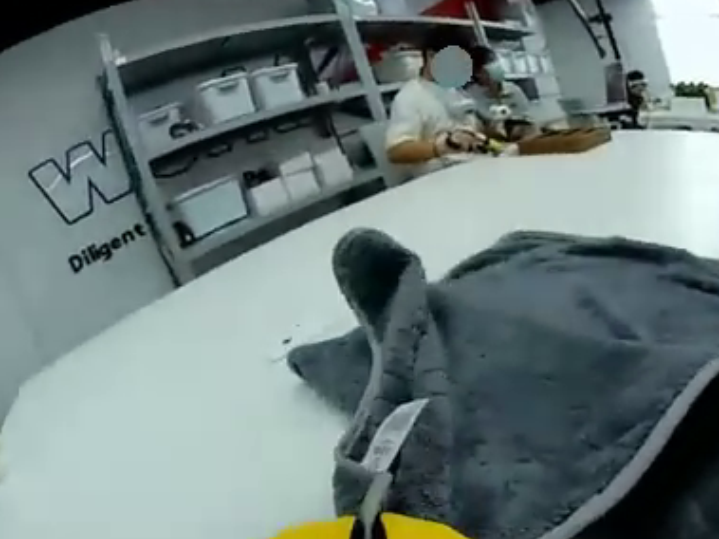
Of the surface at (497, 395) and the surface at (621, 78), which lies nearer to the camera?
the surface at (497, 395)

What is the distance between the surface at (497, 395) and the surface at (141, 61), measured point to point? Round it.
226 centimeters

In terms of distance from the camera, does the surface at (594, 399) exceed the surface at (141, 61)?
no

